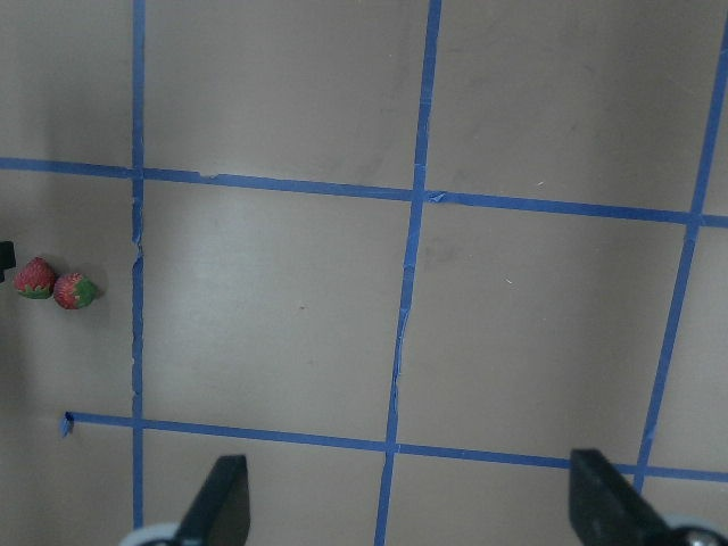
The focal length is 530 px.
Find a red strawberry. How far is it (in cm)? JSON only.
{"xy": [34, 283], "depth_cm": 45.7}
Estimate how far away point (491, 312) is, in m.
0.474
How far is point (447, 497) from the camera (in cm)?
51.3
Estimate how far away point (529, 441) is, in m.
0.498
